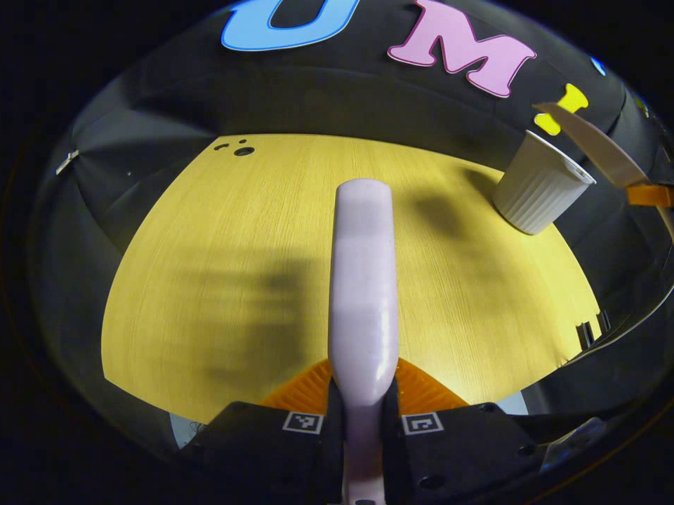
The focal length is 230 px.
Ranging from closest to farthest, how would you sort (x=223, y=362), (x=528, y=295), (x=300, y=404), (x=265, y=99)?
(x=300, y=404)
(x=223, y=362)
(x=528, y=295)
(x=265, y=99)

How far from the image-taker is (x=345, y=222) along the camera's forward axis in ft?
0.424

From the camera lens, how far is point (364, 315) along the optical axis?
10.6cm

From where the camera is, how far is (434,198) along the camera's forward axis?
424 millimetres

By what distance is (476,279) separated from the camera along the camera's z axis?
1.002 feet

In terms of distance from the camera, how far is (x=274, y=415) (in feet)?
0.210

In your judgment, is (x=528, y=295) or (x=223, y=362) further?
(x=528, y=295)

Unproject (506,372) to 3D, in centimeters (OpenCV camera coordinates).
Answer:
(23.5, 19.5, 20.6)

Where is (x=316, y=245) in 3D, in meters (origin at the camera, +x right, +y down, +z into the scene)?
(-0.030, -0.012, 0.320)

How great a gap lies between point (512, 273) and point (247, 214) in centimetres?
48.5

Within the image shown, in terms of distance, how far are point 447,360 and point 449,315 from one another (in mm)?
70

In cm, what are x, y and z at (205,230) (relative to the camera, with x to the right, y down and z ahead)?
(-21.6, -4.1, 32.1)

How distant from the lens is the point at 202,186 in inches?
15.44

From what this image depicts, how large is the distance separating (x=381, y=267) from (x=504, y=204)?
1.625 ft

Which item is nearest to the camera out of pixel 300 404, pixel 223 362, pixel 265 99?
pixel 300 404

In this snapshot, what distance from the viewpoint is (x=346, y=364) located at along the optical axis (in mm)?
98

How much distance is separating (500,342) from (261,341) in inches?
12.76

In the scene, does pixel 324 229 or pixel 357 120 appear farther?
pixel 357 120

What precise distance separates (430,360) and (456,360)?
37 mm

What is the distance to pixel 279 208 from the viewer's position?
0.361 m

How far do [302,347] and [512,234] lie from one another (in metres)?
0.487

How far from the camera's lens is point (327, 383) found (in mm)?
101

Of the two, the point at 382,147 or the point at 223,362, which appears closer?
the point at 223,362
